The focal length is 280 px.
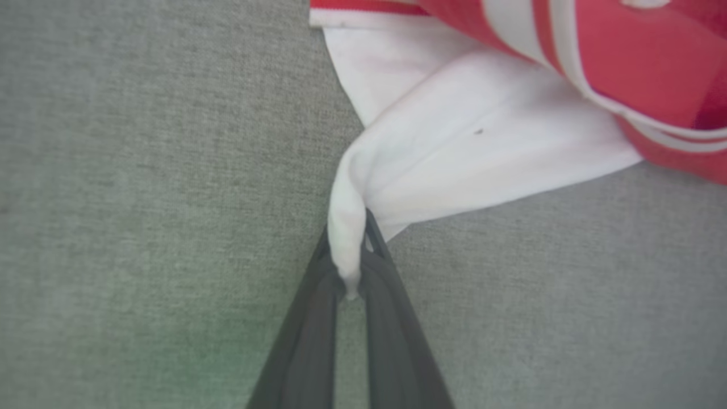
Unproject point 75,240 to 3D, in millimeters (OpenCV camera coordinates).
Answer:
(-91, 14, 84)

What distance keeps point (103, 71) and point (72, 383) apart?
106 mm

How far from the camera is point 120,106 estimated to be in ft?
0.28

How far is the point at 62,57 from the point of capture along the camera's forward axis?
0.08 m

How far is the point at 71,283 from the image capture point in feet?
0.28

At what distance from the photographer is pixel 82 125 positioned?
84mm

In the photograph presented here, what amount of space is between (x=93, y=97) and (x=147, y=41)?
2.5cm

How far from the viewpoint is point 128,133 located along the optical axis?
0.279 feet

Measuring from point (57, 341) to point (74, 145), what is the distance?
6.6 centimetres

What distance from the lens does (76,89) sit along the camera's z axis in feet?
0.27

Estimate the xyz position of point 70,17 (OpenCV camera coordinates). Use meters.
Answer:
(-0.094, -0.058, 0.082)

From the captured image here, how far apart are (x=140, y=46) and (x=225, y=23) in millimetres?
28

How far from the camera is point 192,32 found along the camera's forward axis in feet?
0.29

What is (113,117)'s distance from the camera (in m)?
0.08

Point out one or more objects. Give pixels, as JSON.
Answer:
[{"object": "white sleeve", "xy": [455, 153]}]
